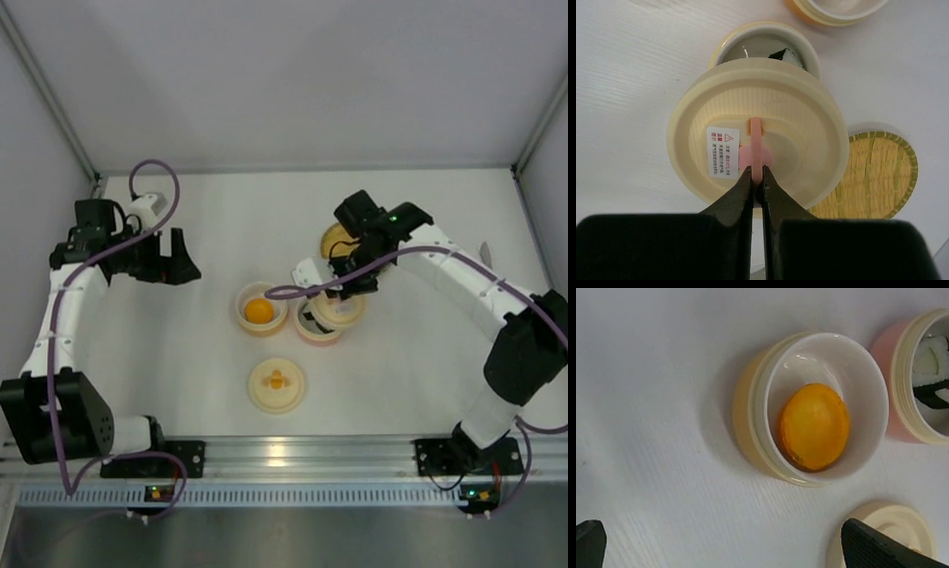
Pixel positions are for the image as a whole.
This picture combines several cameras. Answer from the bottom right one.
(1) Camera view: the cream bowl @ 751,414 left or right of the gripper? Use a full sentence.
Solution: With the gripper as reference, the cream bowl @ 751,414 sits to the right.
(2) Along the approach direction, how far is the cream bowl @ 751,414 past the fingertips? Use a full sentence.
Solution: Projected onto the approach axis, the distance from the fingertips to the cream bowl @ 751,414 comes to 141 millimeters.
